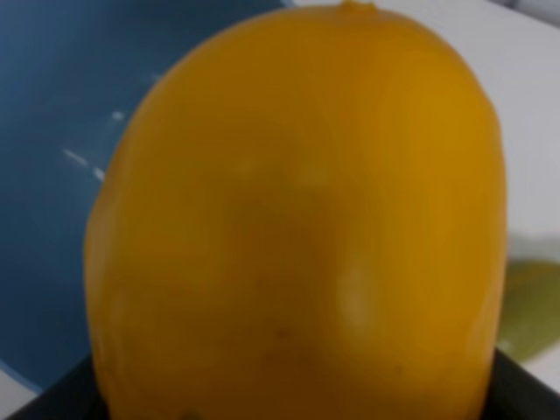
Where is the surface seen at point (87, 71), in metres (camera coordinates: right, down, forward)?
(-0.108, -0.080, 0.300)

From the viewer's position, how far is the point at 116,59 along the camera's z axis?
0.30 meters

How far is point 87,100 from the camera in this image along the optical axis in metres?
0.31

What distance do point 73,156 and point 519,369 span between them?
0.28 meters

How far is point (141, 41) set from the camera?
0.29 m

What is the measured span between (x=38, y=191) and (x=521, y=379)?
0.28 metres

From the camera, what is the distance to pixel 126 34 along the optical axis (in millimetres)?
291

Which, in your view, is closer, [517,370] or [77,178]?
[517,370]

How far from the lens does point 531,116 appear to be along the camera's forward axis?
1.010 feet

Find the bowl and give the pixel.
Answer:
(52,174)

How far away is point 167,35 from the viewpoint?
0.937 ft

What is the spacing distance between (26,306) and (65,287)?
0.03 m

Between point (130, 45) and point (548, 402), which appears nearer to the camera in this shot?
point (548, 402)

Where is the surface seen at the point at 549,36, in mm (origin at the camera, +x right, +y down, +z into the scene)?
(158, -103, 309)

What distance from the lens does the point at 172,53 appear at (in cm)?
29.0

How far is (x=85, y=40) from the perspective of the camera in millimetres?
293

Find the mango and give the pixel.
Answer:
(297, 219)

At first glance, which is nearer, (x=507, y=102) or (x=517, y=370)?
(x=517, y=370)

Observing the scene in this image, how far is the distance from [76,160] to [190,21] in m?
0.11
